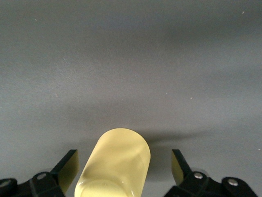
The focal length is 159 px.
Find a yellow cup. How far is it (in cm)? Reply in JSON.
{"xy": [118, 164], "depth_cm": 14.4}
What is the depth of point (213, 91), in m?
0.193
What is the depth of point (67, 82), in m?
0.206
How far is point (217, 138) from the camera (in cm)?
20.2
